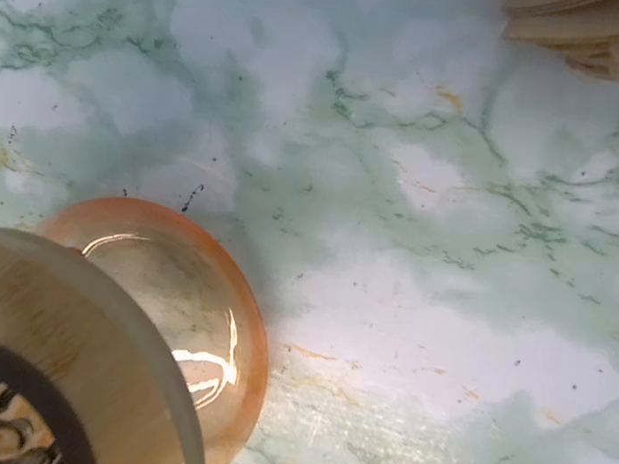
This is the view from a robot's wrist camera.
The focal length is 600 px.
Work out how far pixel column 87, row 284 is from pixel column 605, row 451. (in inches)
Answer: 6.9
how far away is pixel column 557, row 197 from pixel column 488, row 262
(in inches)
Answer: 1.1
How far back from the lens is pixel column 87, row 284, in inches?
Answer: 4.6
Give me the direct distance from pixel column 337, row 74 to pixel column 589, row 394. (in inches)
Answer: 4.9
